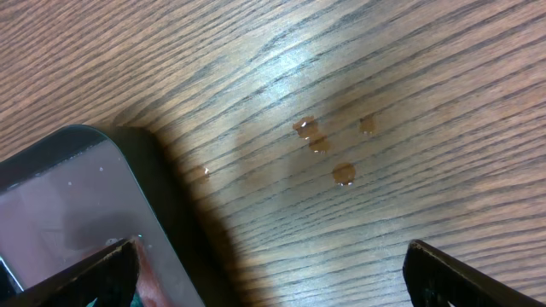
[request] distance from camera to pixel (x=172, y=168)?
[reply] 17.7 cm from the camera.
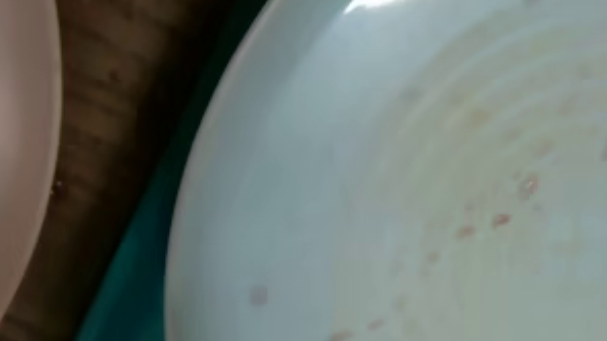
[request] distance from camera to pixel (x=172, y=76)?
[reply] 14.2 cm from the camera.
